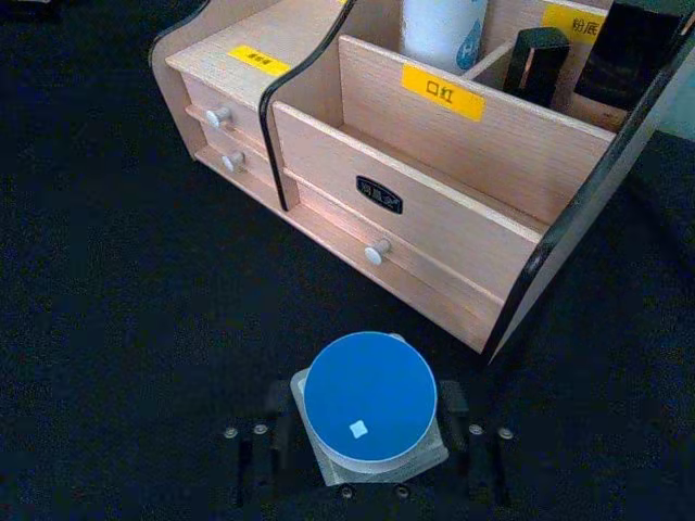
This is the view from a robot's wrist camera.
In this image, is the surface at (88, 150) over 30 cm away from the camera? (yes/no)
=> yes
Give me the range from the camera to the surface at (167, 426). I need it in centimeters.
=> 22.4 cm
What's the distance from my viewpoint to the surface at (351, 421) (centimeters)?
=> 14.5 cm
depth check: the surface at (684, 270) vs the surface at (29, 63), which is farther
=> the surface at (29, 63)
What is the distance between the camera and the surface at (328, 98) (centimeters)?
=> 27.0 cm
